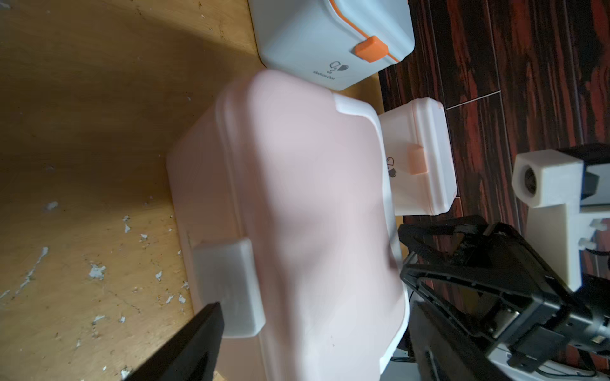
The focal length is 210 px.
Prompt: How far is the white latch @ <227, 287> from where the picture was taken?
1: 11 cm 2: 6 cm 3: 22 cm 4: 3 cm
Response: 1

Prompt: Do I correct left or right to get aligned with the white latch @ <227, 287>?
1: right 2: left
Response: 2

